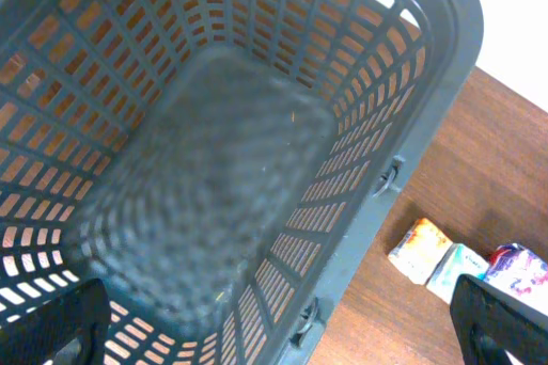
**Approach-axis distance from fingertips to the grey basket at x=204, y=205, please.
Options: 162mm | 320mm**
320mm

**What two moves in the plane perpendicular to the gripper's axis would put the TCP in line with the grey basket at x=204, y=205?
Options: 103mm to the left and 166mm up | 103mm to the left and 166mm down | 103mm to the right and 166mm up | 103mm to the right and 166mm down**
103mm to the left and 166mm down

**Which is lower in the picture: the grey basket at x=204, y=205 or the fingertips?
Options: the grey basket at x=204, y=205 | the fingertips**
the fingertips

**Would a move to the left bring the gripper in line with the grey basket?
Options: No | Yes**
Yes

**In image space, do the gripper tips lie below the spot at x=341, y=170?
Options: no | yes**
yes

